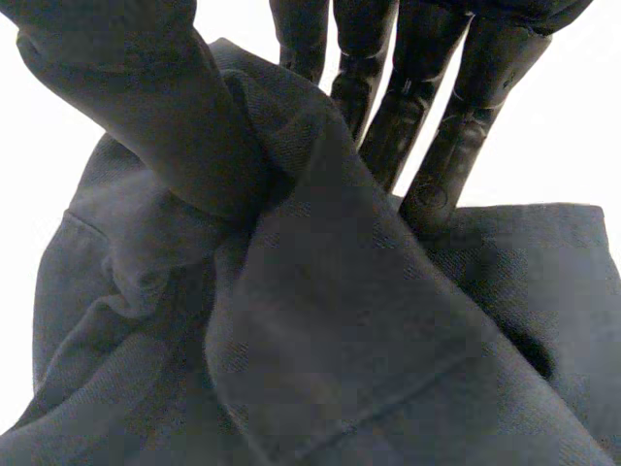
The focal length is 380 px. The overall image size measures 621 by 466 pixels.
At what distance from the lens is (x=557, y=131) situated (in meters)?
0.595

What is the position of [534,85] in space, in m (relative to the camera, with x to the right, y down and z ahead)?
(0.371, -0.235, 0.619)

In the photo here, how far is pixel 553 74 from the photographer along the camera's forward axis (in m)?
0.598

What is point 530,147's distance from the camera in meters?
0.624

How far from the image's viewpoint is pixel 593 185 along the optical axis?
56.2 cm

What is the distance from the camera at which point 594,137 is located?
0.561m

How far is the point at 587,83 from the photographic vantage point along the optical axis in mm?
567

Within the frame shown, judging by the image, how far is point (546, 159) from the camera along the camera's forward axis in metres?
0.606

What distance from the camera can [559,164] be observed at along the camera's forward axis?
0.593 metres

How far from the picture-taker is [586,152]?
1.864ft
